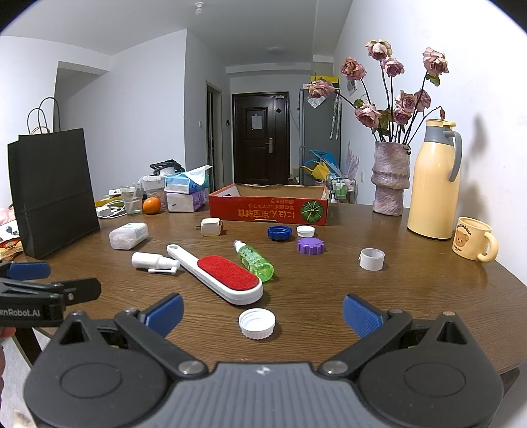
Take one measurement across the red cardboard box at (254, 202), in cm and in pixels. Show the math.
Real size ≈ 32.1 cm
Edges: (209, 200), (327, 206)
Size in the image = √((327 - 209)² + (206 - 200)²) = 118 px
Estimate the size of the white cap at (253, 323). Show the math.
Real size ≈ 4.1 cm
Edges: (238, 323), (274, 323)
Size in the image = 274 - 238 = 36 px
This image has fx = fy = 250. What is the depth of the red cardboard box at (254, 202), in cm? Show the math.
Depth = focal length × real size / size in the image = 250 × 32.1 / 118 = 68.0 cm
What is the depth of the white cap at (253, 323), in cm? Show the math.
Depth = focal length × real size / size in the image = 250 × 4.1 / 36 = 28.5 cm
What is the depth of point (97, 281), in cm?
16.6
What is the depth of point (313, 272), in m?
0.404
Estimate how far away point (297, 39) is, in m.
2.808
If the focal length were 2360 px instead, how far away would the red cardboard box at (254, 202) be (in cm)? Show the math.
Depth = focal length × real size / size in the image = 2360 × 32.1 / 118 = 642.0 cm
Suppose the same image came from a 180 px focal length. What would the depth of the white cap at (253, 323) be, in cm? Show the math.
Depth = focal length × real size / size in the image = 180 × 4.1 / 36 = 20.5 cm
